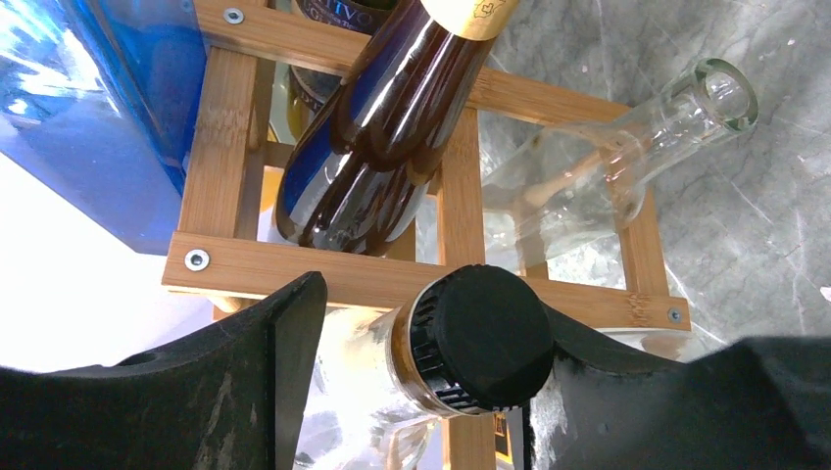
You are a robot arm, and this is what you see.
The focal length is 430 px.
**Question:** Looking across the image horizontally, which side of the gripper fingers is the dark wine bottle @ (362, 165) on?
**Answer:** left

**Question:** In this photo, is the black cap @ (480, 330) on the right or the left side of the gripper?
**Answer:** right

**Question:** If someone dragged the black cap @ (480, 330) to the dark wine bottle @ (362, 165), would that drag bring the object closer to the camera or farther from it?
**Answer:** farther

**Question:** in the photo, does the black cap @ (480, 330) have to go down or up to get to the dark wine bottle @ (362, 165)?
**Answer:** up

